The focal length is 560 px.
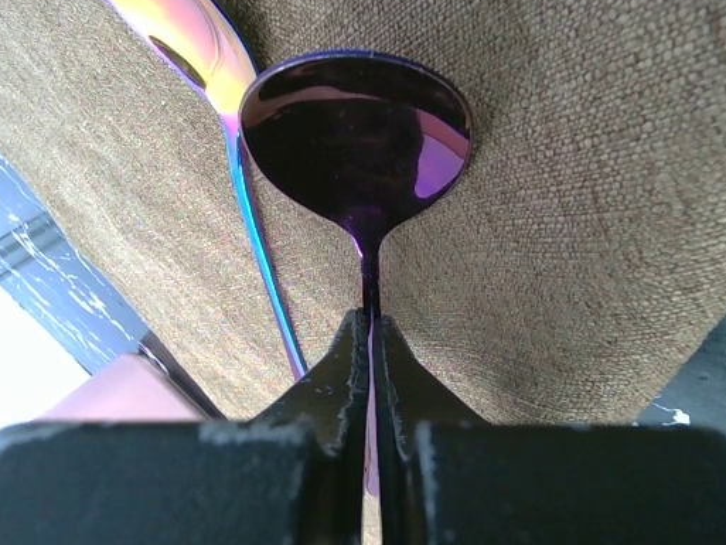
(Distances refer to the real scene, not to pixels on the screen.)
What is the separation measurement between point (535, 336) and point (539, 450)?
85 millimetres

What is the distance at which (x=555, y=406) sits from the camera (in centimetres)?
12.4

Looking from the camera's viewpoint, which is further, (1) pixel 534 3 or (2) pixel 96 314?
(2) pixel 96 314

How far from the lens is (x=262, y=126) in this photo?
0.305 feet

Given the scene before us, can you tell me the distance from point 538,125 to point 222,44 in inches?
2.51

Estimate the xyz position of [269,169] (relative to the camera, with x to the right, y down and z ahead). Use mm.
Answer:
(-17, -19, 100)

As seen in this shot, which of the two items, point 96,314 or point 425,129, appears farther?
point 96,314

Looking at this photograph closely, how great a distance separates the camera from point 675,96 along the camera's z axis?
68mm

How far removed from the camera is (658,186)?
0.252ft

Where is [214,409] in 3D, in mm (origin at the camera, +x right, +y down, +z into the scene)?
(-92, 85, 348)

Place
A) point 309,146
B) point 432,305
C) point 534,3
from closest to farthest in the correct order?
point 534,3 → point 309,146 → point 432,305

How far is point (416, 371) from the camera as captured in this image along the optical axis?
103mm

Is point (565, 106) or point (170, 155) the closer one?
point (565, 106)

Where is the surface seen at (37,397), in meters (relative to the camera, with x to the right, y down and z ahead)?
(-0.342, 0.131, 0.592)

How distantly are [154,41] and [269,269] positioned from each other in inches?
2.91

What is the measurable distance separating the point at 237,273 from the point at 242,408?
121 mm

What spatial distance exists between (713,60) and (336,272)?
0.105 m

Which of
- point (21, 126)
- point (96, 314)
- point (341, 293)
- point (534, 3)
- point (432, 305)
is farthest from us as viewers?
point (96, 314)

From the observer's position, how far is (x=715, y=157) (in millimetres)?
69

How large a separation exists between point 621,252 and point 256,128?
63 millimetres

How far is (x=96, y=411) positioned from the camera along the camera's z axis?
33.2 cm

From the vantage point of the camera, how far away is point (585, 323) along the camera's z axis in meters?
0.102

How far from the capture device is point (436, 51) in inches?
3.49
